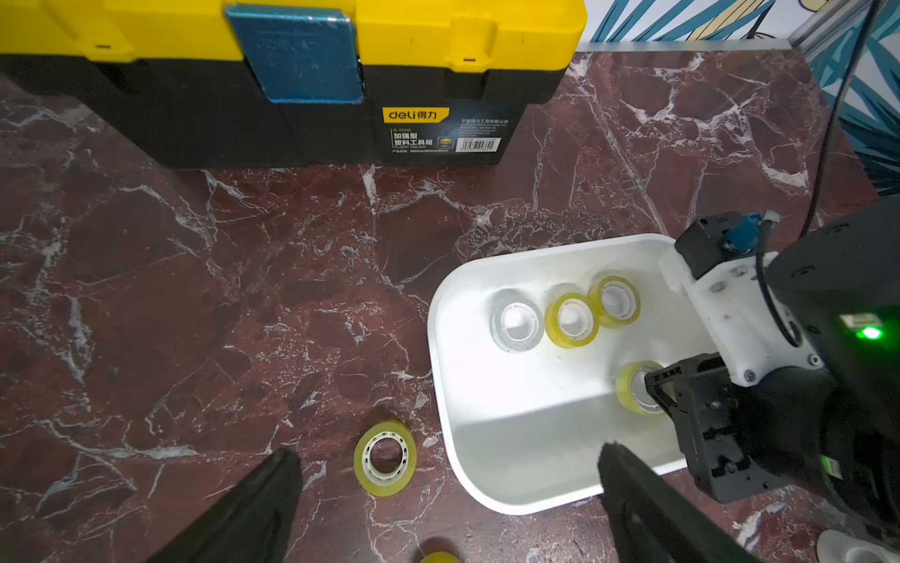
how far till the fingertips are even with the tub at [511, 439]
Give it in millimetres. Roughly is fine. Tell me briefly.
Answer: About 122 mm, forward only.
Which way is the tub at [511, 439] from the gripper, left or right? Tell me briefly.
Answer: Right for the tub at [511, 439].
